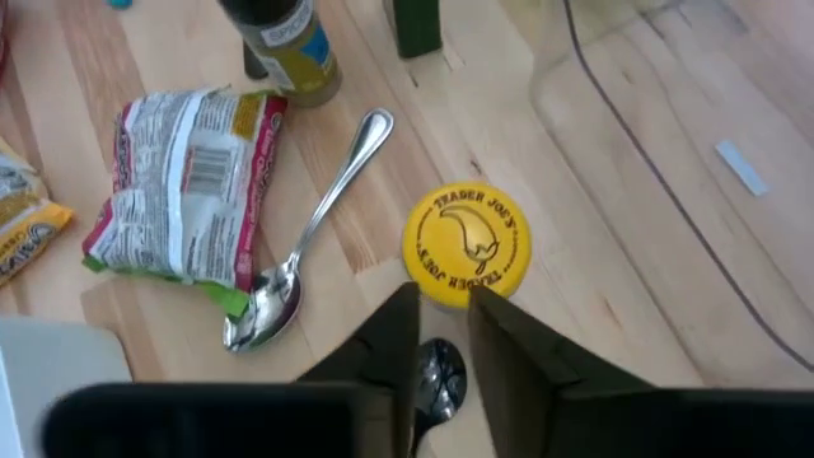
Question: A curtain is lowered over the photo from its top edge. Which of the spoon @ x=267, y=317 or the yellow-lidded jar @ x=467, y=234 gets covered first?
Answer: The yellow-lidded jar

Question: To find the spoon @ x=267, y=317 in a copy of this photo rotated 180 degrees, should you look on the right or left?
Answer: Right

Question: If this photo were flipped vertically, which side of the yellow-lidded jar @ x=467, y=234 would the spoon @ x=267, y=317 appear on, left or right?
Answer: Left

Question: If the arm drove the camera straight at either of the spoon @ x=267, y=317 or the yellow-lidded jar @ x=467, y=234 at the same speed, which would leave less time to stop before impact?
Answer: The yellow-lidded jar

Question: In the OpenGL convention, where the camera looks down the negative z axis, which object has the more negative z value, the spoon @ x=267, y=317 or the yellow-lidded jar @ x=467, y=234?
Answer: The spoon

